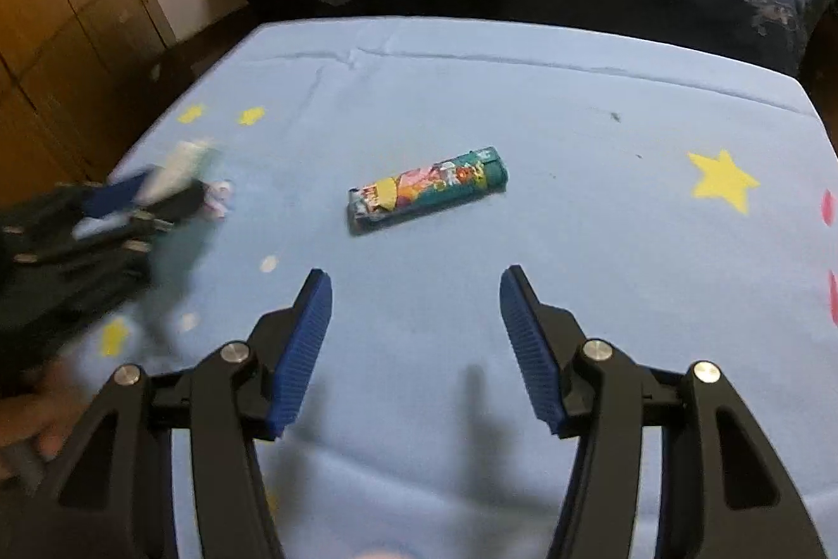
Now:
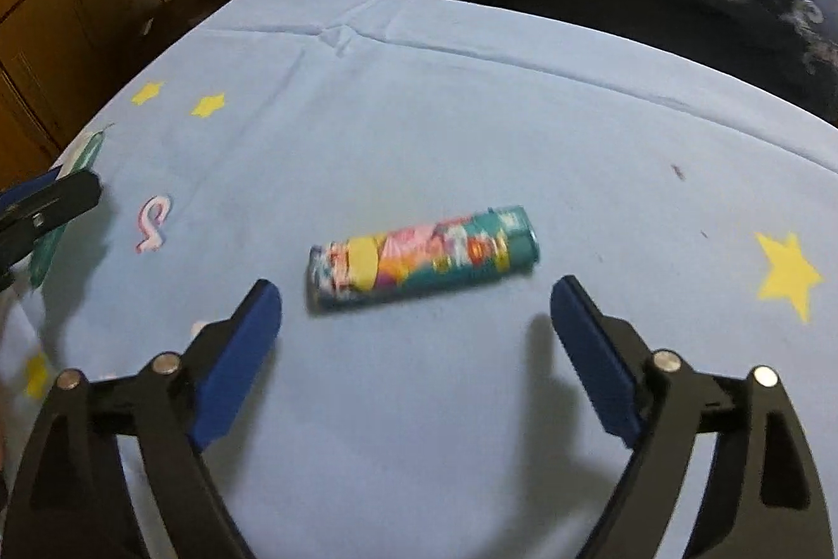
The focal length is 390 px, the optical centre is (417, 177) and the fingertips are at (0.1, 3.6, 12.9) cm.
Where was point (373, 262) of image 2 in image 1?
[393, 191]
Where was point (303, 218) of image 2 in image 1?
[339, 180]
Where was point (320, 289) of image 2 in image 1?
[358, 213]
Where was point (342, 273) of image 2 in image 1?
[372, 200]
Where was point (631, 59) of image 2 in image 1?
[579, 44]
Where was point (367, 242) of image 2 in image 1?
[388, 180]
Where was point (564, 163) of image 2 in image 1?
[523, 119]
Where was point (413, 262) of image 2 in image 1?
[420, 187]
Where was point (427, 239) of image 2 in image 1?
[428, 172]
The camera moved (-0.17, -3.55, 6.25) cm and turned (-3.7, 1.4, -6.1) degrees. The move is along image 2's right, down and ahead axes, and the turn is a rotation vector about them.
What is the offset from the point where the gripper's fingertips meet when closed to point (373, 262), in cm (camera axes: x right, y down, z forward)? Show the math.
Match in image 1: (393, 191)
Lens distortion: small
With the camera's turn undone = (393, 191) rotated by (3.7, -1.4, 6.1) degrees = (383, 163)
Parallax in y = 163 - 262 = -99 px
Pixels from centre = 163 - 177 = -14 px
Depth = (focal length * move down - pixels from centre * move ahead) / parallax = (390 * (-3.55) - (-14) * 6.25) / (-99) = (-1384.5 - (-87.5)) / (-99) = -1297 / (-99) = 13.1 cm
Right of the camera = (x - centre x) * depth / focal length = (373 - 417) * 13.1 / 390 = -1.5 cm
Down from the camera = (y - centre y) * depth / focal length = (262 - 177) * 13.1 / 390 = 2.9 cm
Offset = (right, down, depth) - fingertips = (-1.5, 2.9, 13.1) - (0.1, 3.6, 12.9) = (-1.6, -0.7, 0.2) cm
Between the fingers? yes
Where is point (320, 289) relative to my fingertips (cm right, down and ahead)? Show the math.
Match in image 1: (358, 213)
Lens distortion: small
With the camera's turn undone = (358, 213) rotated by (3.7, -1.4, 6.1) degrees = (346, 181)
Parallax in y = 181 - 289 = -108 px
Pixels from centre = 181 - 177 = 4 px
Depth = (focal length * move down - pixels from centre * move ahead) / parallax = (390 * (-3.55) - 4 * 6.25) / (-108) = (-1384.5 - 25) / (-108) = -1409.5 / (-108) = 13.1 cm
Right of the camera: about -3.4 cm
Down from the camera: about 3.9 cm
Offset = (right, down, depth) - fingertips = (-3.4, 3.9, 13.1) - (0.1, 3.6, 12.9) = (-3.5, 0.3, 0.2) cm
Between the fingers? maybe
